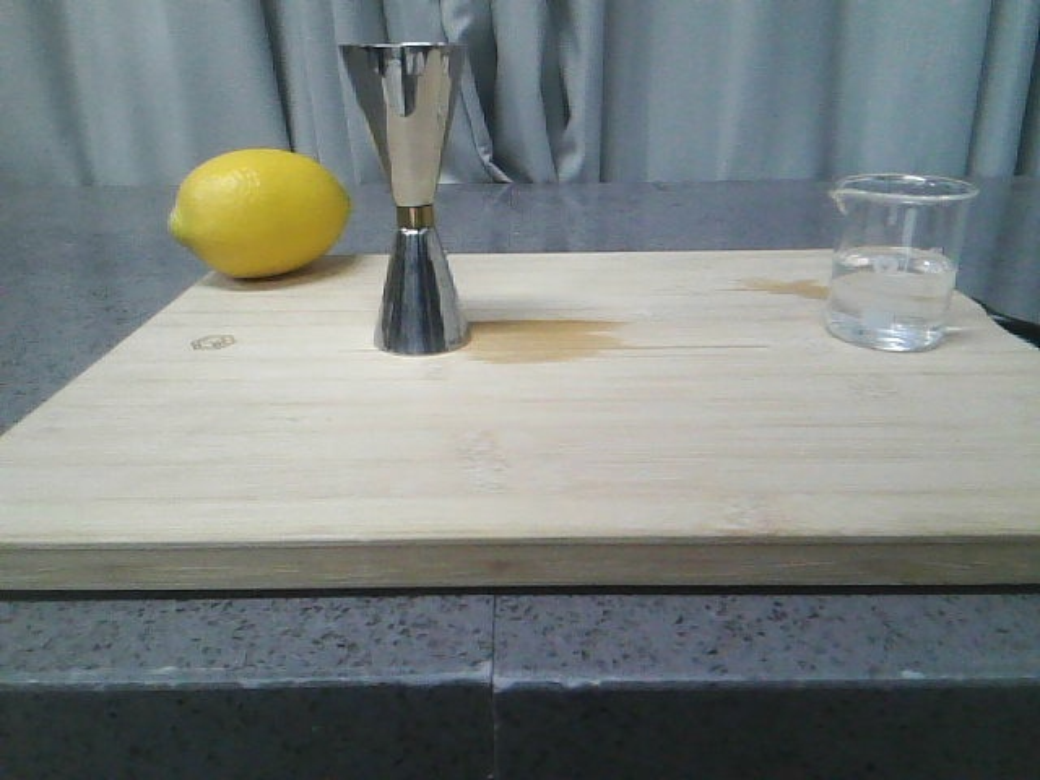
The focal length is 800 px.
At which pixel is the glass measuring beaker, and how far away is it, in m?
(892, 280), 0.300 m
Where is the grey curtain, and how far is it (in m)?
(540, 91), 0.739 m
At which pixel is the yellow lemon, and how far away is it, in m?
(249, 213), 0.377 m
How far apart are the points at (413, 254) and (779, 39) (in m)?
0.547
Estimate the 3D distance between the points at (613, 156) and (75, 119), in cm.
51.2
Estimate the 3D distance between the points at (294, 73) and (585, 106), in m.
0.276
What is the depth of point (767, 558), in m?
0.204
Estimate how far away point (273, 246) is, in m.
0.383
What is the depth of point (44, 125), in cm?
73.7
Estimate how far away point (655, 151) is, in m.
0.785
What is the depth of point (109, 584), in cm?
20.7
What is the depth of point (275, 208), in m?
0.382
